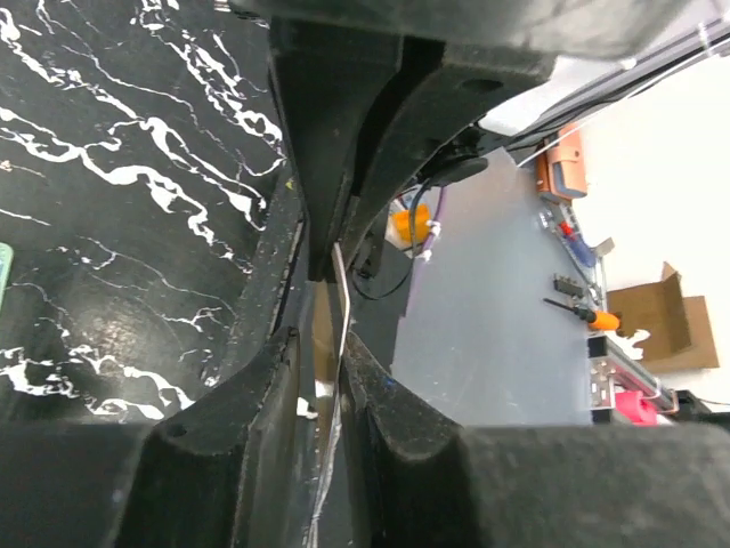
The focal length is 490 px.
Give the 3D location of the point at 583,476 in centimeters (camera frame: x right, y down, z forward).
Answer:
(1.4, 1.3, 3.2)

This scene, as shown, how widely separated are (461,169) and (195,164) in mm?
197

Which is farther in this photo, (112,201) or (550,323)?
(550,323)

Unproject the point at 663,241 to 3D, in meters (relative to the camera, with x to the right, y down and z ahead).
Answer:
(1.314, -0.143, 2.281)

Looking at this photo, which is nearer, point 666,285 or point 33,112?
point 33,112

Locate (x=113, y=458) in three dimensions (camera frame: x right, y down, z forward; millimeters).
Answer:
(-16, 12, 31)

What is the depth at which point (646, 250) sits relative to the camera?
2.297 m

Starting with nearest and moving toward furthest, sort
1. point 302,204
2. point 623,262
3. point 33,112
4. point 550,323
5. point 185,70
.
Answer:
point 302,204 < point 33,112 < point 185,70 < point 550,323 < point 623,262

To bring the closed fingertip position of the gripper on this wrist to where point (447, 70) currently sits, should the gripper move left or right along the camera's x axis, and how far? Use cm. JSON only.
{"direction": "right", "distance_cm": 3.0}

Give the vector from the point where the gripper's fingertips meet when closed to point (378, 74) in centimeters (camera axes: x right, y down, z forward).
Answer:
(1.7, -5.8, -5.1)

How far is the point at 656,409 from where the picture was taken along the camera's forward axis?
0.836 m

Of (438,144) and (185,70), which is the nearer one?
(438,144)

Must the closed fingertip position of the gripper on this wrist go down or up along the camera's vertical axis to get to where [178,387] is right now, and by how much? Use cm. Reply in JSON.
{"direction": "down", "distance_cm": 5.1}

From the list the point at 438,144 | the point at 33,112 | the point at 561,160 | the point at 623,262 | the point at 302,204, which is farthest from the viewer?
the point at 623,262

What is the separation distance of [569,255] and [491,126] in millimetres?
492

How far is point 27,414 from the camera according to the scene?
236 millimetres

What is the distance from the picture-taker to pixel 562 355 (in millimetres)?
676

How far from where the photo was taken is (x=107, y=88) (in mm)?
313

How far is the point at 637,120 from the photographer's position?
2552mm

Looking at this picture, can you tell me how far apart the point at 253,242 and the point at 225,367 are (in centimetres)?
9.7

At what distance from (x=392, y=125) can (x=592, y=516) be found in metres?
0.098

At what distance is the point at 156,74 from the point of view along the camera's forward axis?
344 mm

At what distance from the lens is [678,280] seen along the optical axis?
202.5cm

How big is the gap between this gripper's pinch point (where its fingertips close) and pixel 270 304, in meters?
0.222

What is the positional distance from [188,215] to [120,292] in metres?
0.074

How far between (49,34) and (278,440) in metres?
0.335

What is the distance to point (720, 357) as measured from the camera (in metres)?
2.019
